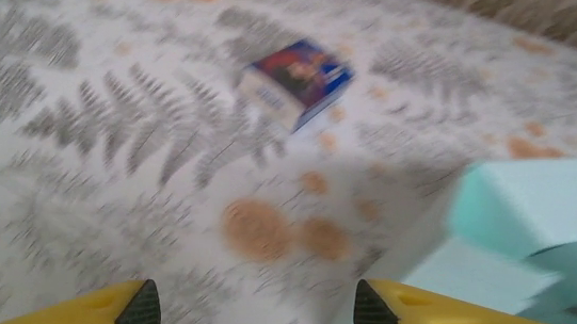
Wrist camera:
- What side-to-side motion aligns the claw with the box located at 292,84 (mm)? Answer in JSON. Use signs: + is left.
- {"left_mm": -26}
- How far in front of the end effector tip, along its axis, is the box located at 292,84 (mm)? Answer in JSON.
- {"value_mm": 200}
